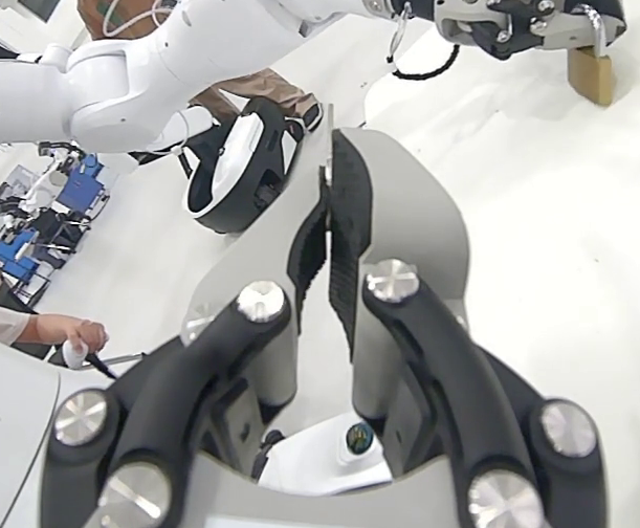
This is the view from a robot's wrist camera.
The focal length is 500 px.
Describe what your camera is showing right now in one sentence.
My gripper's grey and black jaws fill the foreground, while a white robot arm with another gripper holding a brass padlock reaches across the top, with a person's hand at the left and blue items in the background.
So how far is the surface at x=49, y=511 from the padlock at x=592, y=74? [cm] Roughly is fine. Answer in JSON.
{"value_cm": 37}
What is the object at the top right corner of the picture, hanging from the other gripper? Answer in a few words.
A brass padlock
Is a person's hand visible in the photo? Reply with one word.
Yes
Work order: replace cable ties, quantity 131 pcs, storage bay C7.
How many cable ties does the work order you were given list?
The work order lists 131 pcs of cable ties.
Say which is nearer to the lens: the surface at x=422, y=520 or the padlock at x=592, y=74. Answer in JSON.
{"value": "surface at x=422, y=520"}
